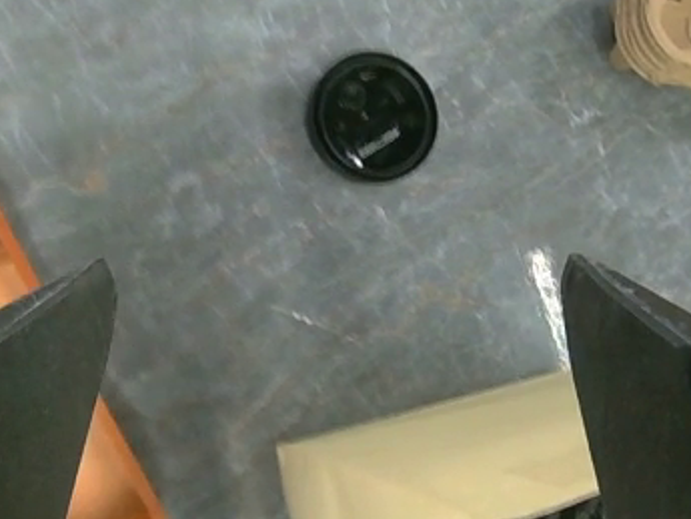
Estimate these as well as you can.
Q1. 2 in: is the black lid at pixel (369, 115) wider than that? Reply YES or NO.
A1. YES

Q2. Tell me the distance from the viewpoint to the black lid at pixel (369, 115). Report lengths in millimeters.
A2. 541 mm

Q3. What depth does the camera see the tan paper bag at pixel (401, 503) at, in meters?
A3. 0.301 m

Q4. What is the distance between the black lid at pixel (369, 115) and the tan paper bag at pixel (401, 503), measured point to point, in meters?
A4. 0.294 m

